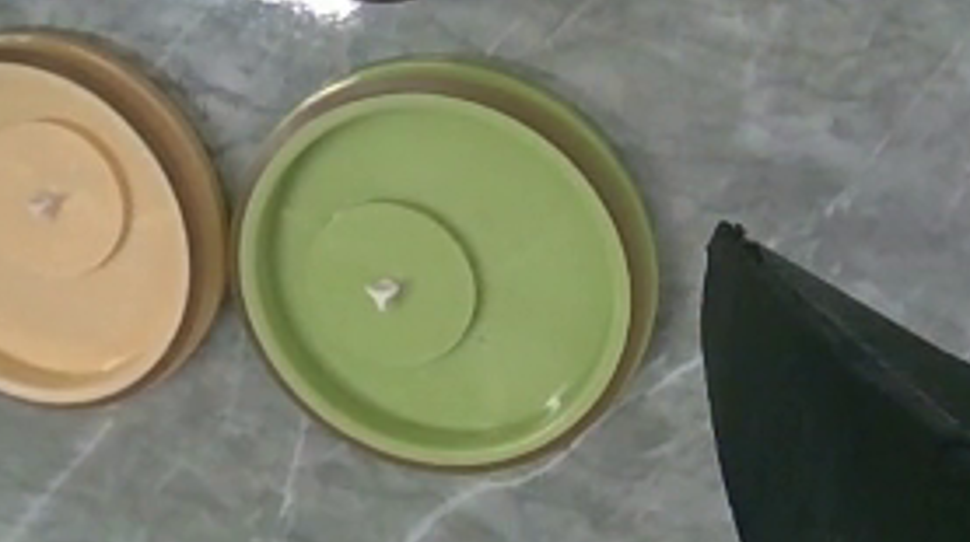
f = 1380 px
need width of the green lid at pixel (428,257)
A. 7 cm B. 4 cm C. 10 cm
C
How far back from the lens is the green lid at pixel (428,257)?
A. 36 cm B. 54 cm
A
